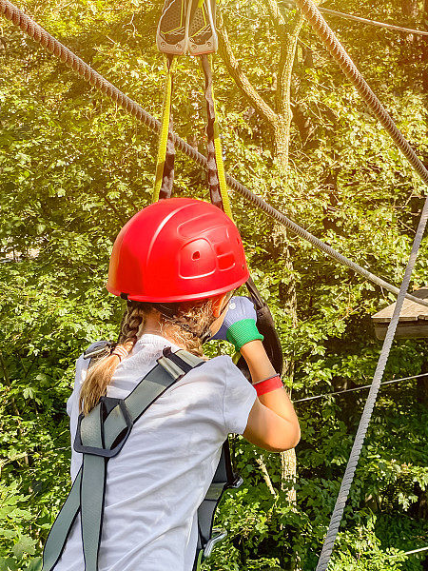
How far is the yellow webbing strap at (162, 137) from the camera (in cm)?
178.9
